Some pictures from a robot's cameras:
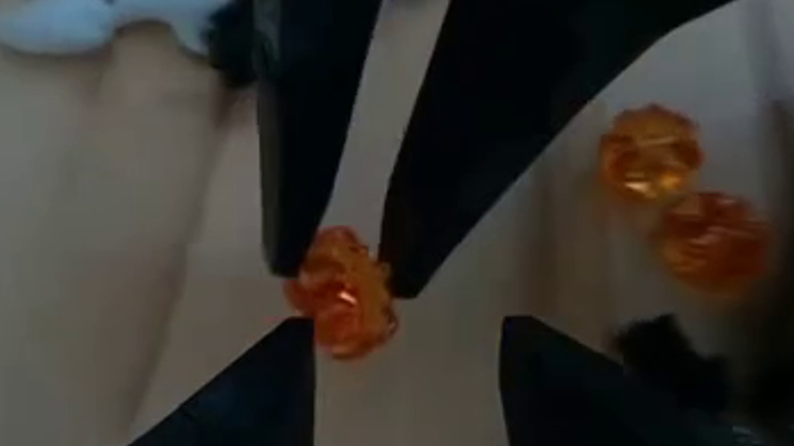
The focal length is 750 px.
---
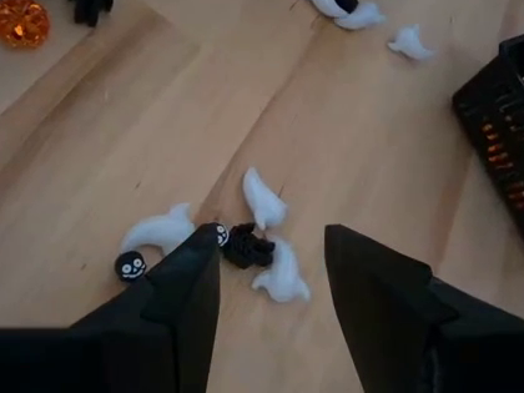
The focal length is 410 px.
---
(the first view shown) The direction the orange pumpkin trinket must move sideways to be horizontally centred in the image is left.
